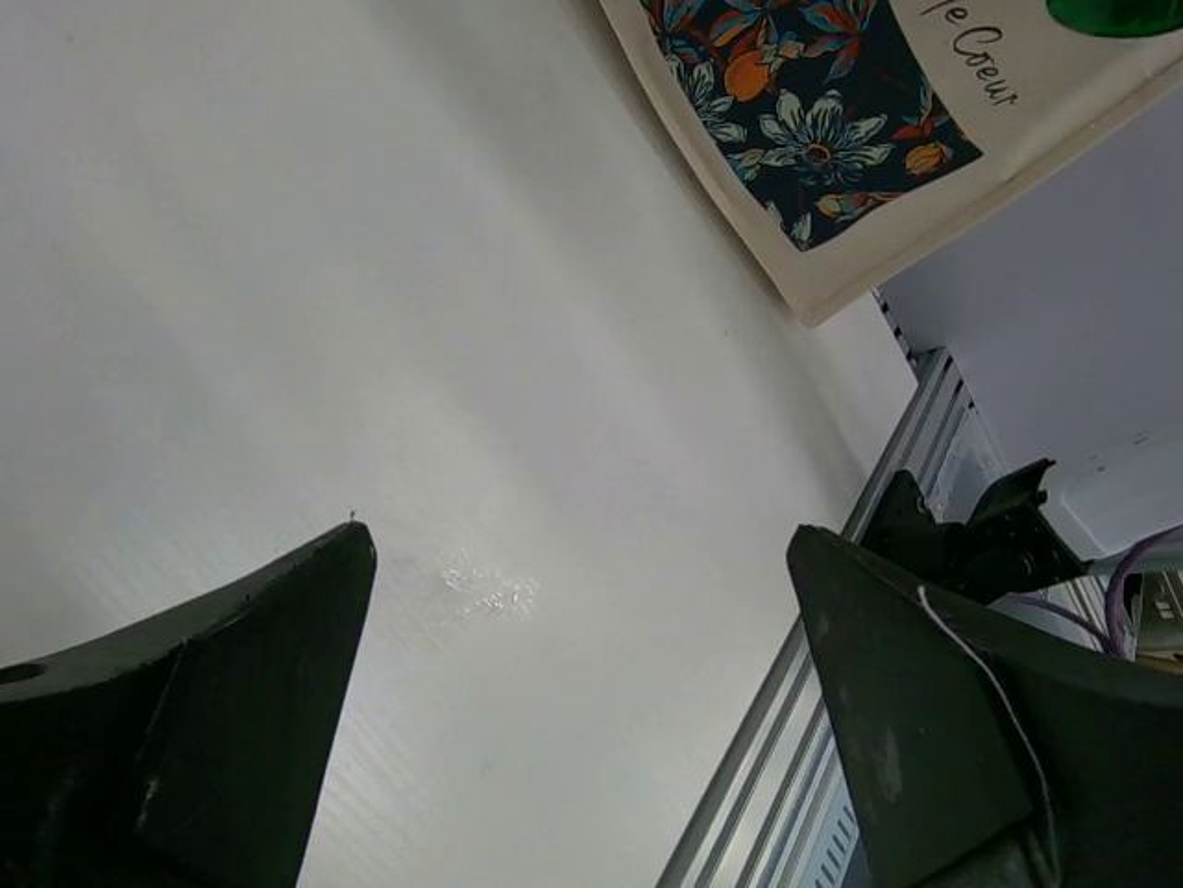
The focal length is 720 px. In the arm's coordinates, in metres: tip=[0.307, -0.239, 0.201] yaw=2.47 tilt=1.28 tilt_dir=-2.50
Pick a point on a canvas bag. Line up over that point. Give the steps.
Canvas bag: pixel (853, 130)
Going straight down, the gripper lands at: (281, 610)
Offset right in the image ≈ 0.258 m
Offset up in the image ≈ 0.300 m
Image right, in the arm's axes = (cos(yaw), sin(yaw)) = (cos(2.47), sin(2.47)) = (-0.783, 0.622)
Image up, in the arm's axes = (-sin(yaw), cos(yaw)) = (-0.622, -0.783)
Move = offset right × image right + offset up × image up = 0.258 × (-0.783, 0.622) + 0.300 × (-0.622, -0.783) = (-0.389, -0.074) m
New position = tip + move = (0.307, -0.239) + (-0.389, -0.074) = (-0.082, -0.313) m
Length of the move = √((-0.389)² + (-0.074)²) = 0.396 m
Lined up before the move (within 0.02 m)? 0.396 ≥ 0.02, so no
